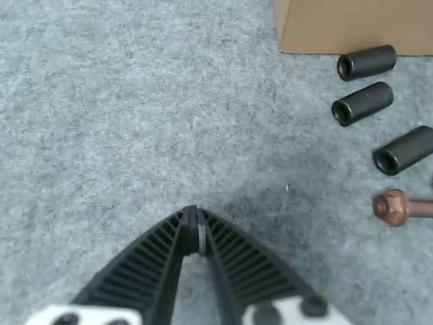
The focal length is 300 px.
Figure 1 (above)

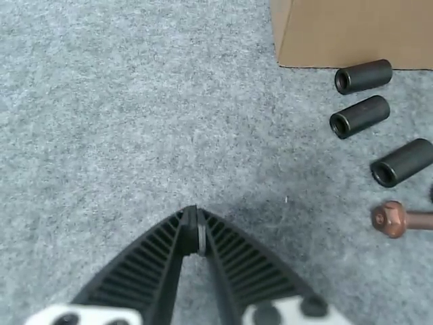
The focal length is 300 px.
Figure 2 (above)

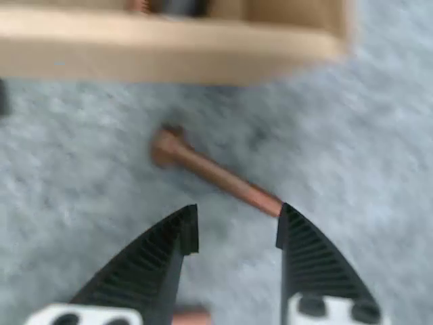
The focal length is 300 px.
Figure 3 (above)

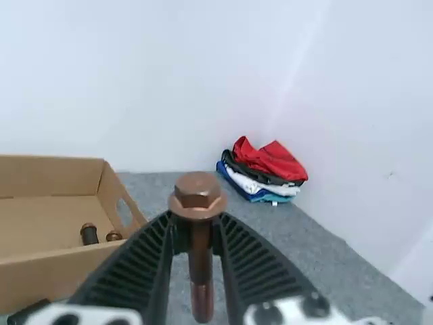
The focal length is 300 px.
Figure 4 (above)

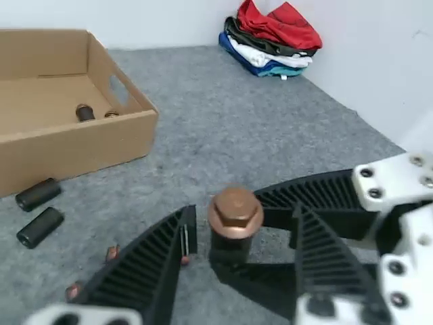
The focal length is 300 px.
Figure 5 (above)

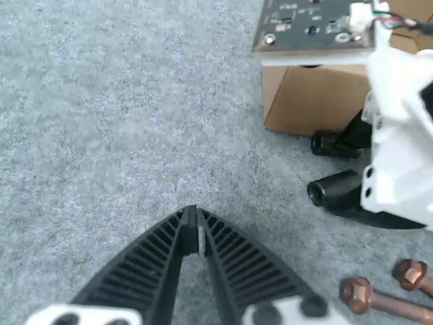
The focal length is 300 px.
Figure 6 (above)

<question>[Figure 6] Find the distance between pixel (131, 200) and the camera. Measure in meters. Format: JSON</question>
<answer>{"value_m": 0.195}</answer>
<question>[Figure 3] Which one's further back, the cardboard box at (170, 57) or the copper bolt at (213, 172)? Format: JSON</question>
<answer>{"value": "copper bolt"}</answer>
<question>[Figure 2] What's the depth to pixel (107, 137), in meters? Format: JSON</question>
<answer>{"value_m": 0.202}</answer>
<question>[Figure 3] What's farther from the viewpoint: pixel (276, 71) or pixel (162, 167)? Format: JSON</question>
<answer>{"value": "pixel (162, 167)"}</answer>
